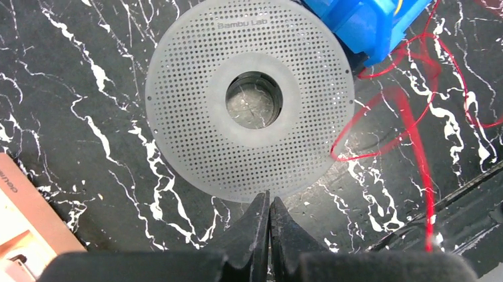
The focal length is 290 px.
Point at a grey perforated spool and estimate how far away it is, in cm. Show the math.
Pixel: (196, 133)
Opposite edges: (145, 101), (354, 101)
Span in the image = 354 - 145 = 209 px
Physical span ≈ 19.8 cm
Depth = focal length × physical span / span in the image = 290 × 19.8 / 209 = 27.5 cm
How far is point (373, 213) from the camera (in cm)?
37.2
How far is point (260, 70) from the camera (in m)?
0.271
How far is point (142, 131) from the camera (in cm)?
32.4
